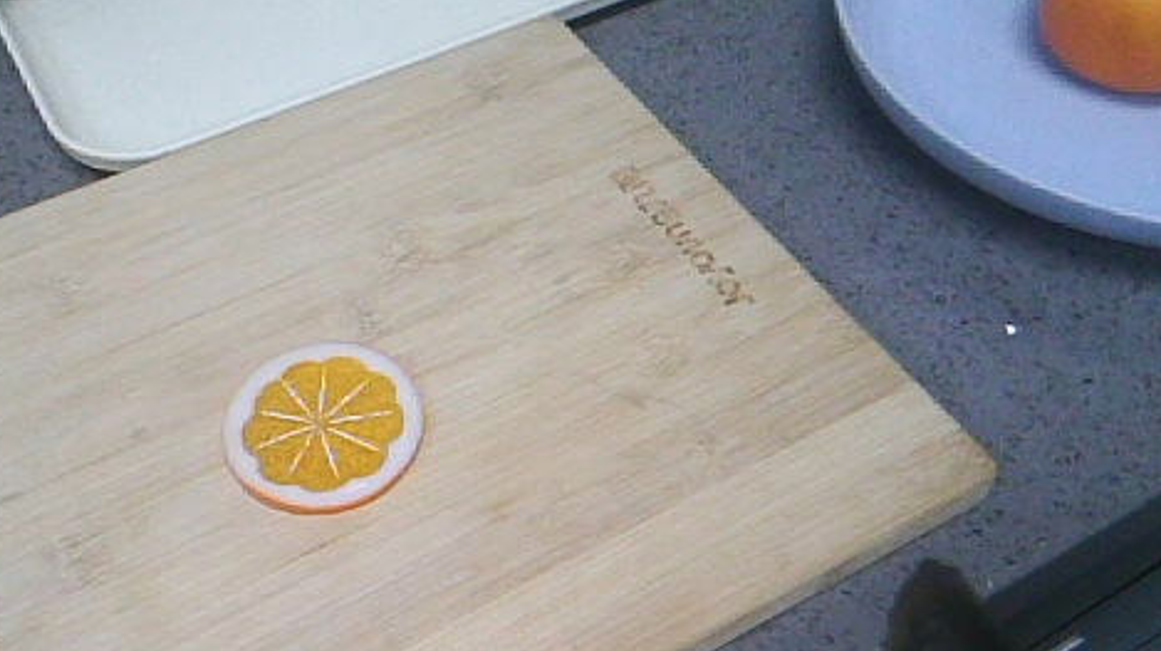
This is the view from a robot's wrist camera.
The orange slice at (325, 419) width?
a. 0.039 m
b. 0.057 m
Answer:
b. 0.057 m
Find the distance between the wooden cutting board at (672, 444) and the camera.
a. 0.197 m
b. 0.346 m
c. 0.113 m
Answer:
b. 0.346 m
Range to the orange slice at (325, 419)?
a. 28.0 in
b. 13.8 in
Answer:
b. 13.8 in
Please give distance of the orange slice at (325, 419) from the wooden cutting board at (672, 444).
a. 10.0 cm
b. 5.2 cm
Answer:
a. 10.0 cm
